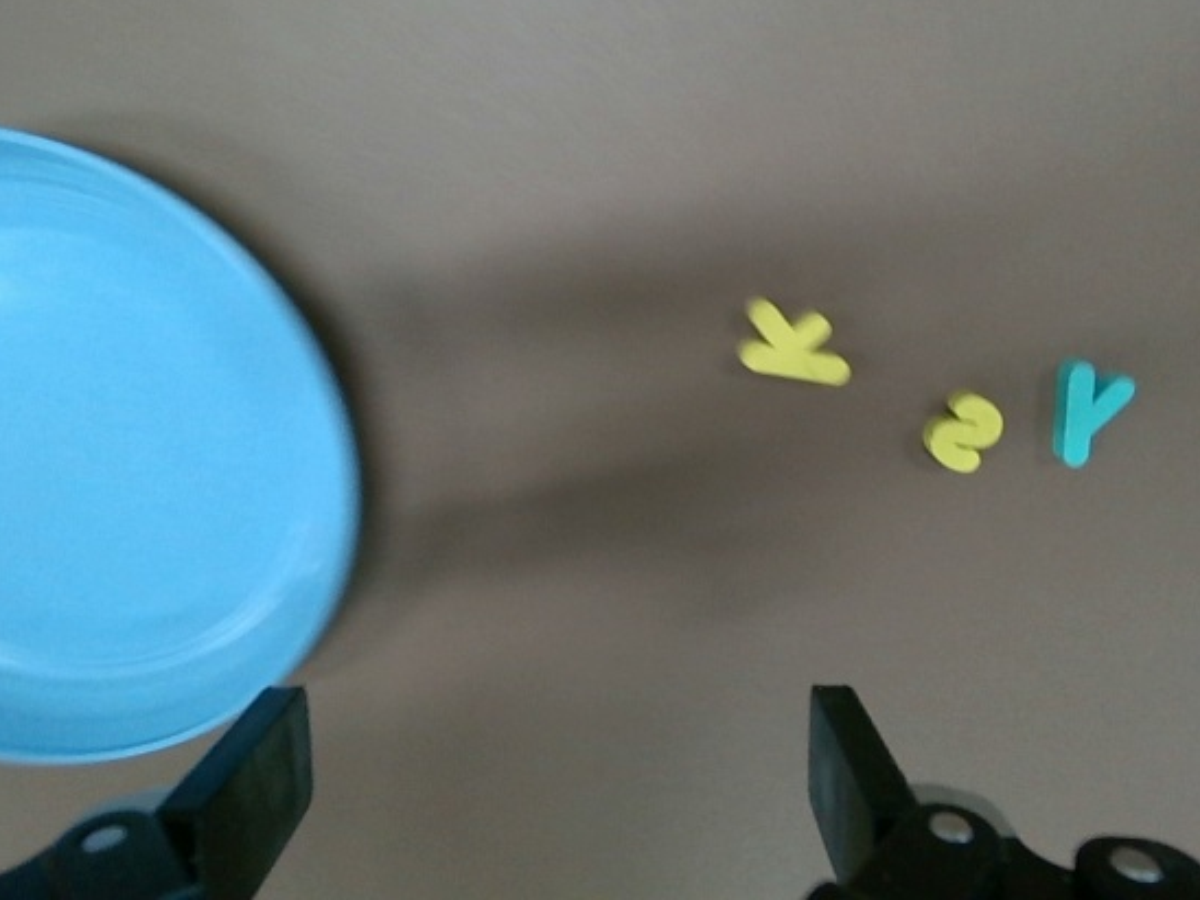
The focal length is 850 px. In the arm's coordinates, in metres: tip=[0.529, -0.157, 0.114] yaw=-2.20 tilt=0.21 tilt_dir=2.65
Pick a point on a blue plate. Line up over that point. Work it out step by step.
Blue plate: at (134, 489)
Going straight down, the gripper lands at: (572, 466)
Offset right in the picture ≈ -0.138 m
Offset up in the picture ≈ 0.000 m
Picture right, in the arm's axes = (cos(yaw), sin(yaw)) = (cos(-2.20), sin(-2.20)) = (-0.589, -0.808)
Picture up, in the arm's axes = (-sin(yaw), cos(yaw)) = (0.808, -0.589)
Move = offset right · picture right + offset up · picture up = -0.138 · (-0.589, -0.808) + 0.000 · (0.808, -0.589) = (0.081, 0.112) m
Target = tip + move = (0.529, -0.157) + (0.081, 0.112) = (0.610, -0.045) m
Length of the move = √(0.081² + 0.112²) = 0.138 m
Lined up before moving (within 0.02 m)? 0.138 ≥ 0.02, so no
